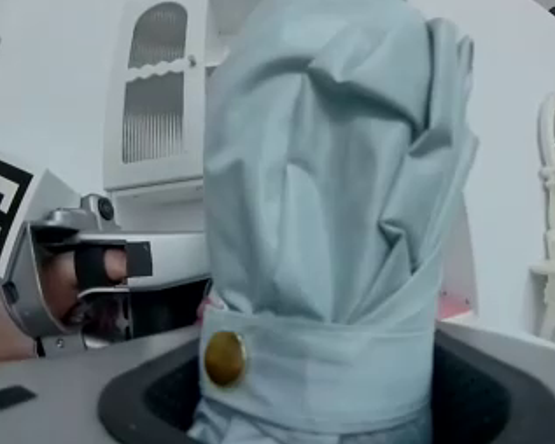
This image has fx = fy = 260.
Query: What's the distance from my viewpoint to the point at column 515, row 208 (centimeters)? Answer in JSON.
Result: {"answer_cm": 83.8}
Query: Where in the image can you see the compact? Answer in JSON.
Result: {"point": null}
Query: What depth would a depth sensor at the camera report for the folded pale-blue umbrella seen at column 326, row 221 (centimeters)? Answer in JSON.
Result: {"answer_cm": 7.6}
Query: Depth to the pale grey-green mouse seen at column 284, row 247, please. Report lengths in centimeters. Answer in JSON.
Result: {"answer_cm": null}
